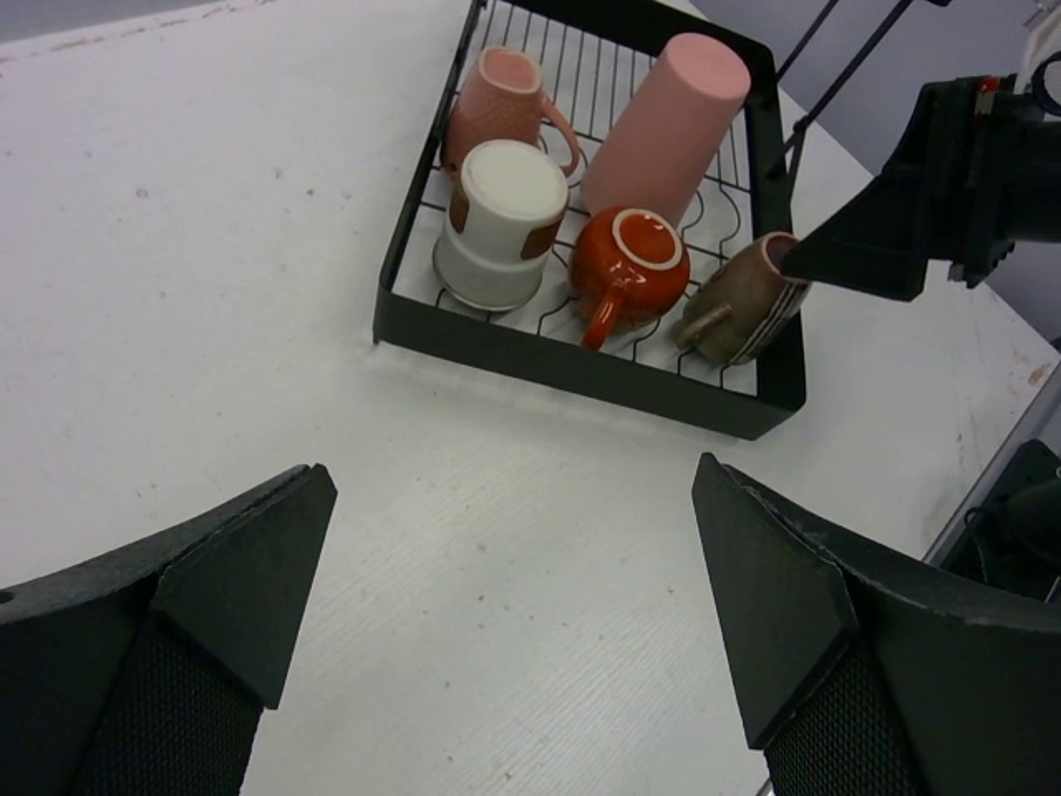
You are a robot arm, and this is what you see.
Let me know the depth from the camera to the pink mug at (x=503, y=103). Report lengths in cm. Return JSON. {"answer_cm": 41.4}
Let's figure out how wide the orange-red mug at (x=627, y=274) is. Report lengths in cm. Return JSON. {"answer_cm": 7.8}
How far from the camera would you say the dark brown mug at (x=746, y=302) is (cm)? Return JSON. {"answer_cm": 42.7}
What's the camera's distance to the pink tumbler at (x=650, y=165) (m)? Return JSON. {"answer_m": 0.448}
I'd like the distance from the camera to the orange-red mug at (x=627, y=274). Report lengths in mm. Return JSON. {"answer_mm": 412}
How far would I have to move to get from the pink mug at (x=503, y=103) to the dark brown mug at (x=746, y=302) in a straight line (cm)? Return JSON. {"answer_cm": 20.5}
